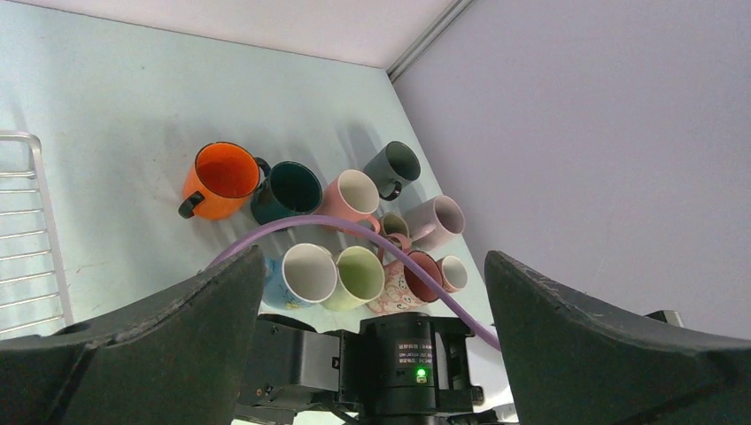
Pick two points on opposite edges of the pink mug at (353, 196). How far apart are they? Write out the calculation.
True size ≈ 9.2 cm
Opposite edges: (326, 188), (378, 205)
Apparent size = sqrt((378 - 326)^2 + (205 - 188)^2) = 55 px
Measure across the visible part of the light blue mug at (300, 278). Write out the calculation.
True size ≈ 8.6 cm
Opposite edges: (300, 243), (300, 308)
Apparent size = 308 - 243 = 65 px
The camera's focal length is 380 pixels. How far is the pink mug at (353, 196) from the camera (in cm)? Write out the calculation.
Depth = focal length * true size / apparent size = 380 * 9.2 / 55 = 63.6 cm
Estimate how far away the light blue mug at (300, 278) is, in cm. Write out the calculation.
Depth = focal length * true size / apparent size = 380 * 8.6 / 65 = 50.3 cm
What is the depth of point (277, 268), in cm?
49.3
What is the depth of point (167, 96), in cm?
60.2
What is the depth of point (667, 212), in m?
0.675
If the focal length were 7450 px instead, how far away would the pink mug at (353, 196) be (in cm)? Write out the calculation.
Depth = focal length * true size / apparent size = 7450 * 9.2 / 55 = 1246.2 cm
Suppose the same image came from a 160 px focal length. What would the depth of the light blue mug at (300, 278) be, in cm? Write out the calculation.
Depth = focal length * true size / apparent size = 160 * 8.6 / 65 = 21.2 cm
